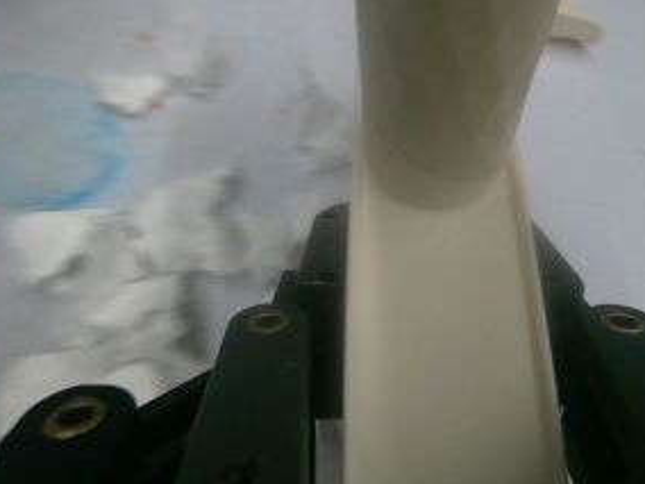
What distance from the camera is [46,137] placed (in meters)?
0.15

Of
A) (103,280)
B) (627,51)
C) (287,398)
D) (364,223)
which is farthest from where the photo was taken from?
(627,51)

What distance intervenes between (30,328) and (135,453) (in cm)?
8.2

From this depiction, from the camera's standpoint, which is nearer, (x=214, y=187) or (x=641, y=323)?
(x=641, y=323)

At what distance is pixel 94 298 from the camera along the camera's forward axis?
12.8cm

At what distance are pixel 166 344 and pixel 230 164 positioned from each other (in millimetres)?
61

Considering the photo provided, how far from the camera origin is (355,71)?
0.19 m

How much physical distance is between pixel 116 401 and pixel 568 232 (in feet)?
0.56

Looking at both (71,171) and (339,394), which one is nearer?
(339,394)

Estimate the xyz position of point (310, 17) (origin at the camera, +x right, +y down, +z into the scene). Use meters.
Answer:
(-0.005, -0.091, 0.198)

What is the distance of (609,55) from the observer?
0.783 ft

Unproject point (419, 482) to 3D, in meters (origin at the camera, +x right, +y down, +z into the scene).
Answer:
(0.012, 0.031, 0.063)

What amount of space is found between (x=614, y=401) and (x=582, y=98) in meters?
0.20

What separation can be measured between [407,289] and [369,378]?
16mm

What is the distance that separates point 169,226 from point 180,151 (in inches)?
1.21

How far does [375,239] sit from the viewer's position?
0.08 metres

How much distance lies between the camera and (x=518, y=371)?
0.07 m

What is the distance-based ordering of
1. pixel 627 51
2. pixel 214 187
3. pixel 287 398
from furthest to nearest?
pixel 627 51 > pixel 214 187 > pixel 287 398

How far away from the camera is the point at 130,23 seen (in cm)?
17.6

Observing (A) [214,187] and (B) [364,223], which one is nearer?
(B) [364,223]

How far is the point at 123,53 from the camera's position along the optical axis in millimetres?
170

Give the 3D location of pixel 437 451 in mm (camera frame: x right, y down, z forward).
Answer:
(15, 28, 64)

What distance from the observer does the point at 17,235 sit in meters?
0.14
